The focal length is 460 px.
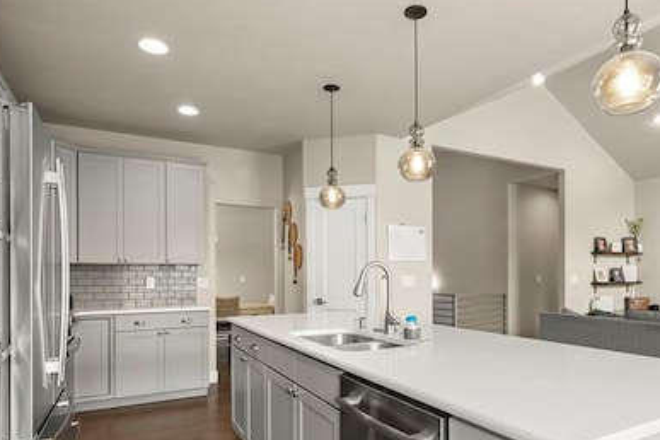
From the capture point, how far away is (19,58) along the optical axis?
3420mm

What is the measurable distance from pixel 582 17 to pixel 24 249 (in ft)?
9.95

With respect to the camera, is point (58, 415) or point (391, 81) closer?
point (58, 415)

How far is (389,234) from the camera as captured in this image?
5.06 m

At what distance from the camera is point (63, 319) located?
1.94 meters

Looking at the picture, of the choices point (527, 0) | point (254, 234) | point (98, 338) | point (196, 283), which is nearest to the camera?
point (527, 0)

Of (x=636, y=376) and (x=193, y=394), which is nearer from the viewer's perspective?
(x=636, y=376)

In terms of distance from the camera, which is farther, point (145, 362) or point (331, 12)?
point (145, 362)

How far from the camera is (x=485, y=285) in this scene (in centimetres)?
770

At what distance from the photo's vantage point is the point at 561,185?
655 centimetres

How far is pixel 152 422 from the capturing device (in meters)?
3.89

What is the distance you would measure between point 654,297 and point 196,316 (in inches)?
262

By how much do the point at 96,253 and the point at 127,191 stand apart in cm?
66

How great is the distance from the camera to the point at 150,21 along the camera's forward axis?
2943 mm

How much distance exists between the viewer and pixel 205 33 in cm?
307

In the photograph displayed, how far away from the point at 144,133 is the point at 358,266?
266 cm

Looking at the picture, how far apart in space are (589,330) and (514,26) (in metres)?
2.33

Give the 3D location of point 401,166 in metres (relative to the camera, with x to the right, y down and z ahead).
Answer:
(0.47, -0.32, 2.96)

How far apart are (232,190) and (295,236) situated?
0.96 metres

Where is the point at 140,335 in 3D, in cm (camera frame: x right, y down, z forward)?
(-179, 112, 449)

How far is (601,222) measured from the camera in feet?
22.1

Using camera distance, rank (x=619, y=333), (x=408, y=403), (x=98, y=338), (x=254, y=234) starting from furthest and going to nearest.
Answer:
1. (x=254, y=234)
2. (x=98, y=338)
3. (x=619, y=333)
4. (x=408, y=403)

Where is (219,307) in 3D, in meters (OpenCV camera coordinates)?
(-1.62, 1.35, 6.96)
